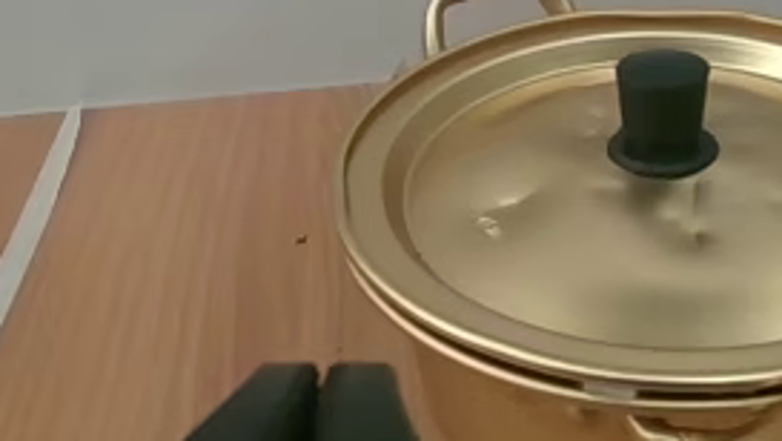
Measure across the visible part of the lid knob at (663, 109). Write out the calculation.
Actual size ≈ 3.2 cm
Edge pixels: (663, 50), (663, 178)
Size in the image = 178 - 50 = 128 px
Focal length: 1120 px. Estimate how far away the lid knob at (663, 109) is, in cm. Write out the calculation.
Distance from the camera = focal length · actual size / size in the image = 1120 · 3.2 / 128 = 28.0 cm
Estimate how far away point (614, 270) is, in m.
0.254
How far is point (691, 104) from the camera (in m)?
0.272
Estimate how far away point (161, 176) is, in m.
0.445
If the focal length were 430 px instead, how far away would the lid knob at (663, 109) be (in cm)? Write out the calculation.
Distance from the camera = focal length · actual size / size in the image = 430 · 3.2 / 128 = 10.8 cm
